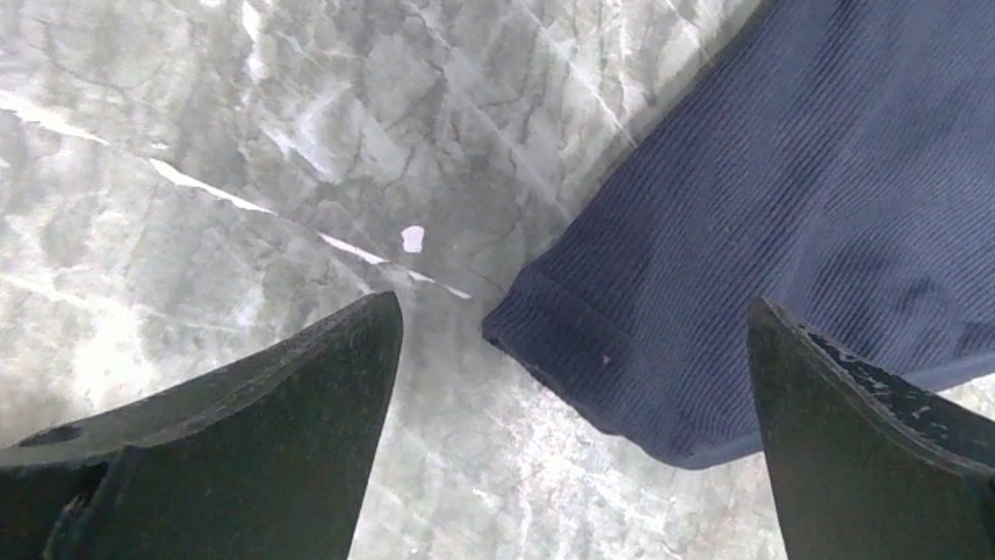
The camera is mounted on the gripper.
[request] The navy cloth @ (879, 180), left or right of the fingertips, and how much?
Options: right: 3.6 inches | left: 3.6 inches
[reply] right: 3.6 inches
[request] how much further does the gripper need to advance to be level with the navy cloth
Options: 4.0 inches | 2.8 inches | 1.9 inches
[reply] 2.8 inches
